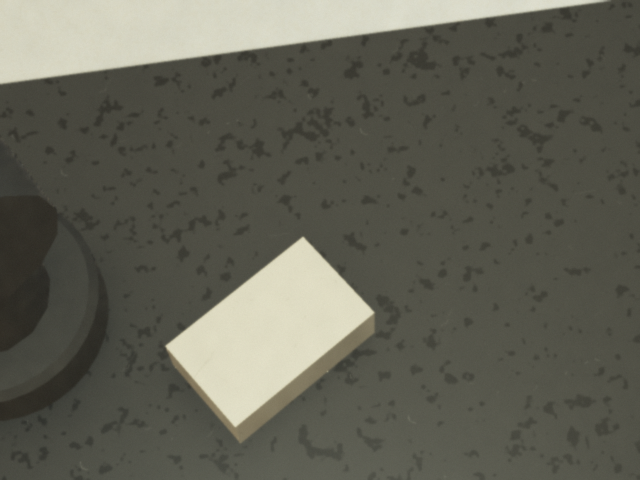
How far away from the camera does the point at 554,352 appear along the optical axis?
684mm

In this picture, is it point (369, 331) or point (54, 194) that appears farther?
point (54, 194)

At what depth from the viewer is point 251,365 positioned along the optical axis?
65.8cm

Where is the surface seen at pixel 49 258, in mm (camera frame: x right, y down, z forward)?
(-130, 9, 676)

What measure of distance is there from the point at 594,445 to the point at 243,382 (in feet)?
0.55

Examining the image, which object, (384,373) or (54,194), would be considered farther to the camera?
(54,194)

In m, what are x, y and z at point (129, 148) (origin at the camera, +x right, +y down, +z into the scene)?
(-0.100, -0.048, 0.739)

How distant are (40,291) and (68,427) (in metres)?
0.07

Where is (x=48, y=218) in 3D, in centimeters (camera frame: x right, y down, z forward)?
(-10.8, -0.9, 56.0)

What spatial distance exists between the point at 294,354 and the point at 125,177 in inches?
5.67

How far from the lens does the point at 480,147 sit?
73.1cm

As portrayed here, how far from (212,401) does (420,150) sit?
0.582ft

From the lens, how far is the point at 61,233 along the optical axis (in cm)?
68.2

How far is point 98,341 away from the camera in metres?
0.68

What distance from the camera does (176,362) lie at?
67.0 cm

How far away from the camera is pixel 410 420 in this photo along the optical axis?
67.3cm

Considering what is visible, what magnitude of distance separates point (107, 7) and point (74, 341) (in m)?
0.92

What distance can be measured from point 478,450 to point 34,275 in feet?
0.73

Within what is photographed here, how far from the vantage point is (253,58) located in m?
0.76

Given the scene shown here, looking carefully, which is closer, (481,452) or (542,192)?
(481,452)

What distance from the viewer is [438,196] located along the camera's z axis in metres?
0.72
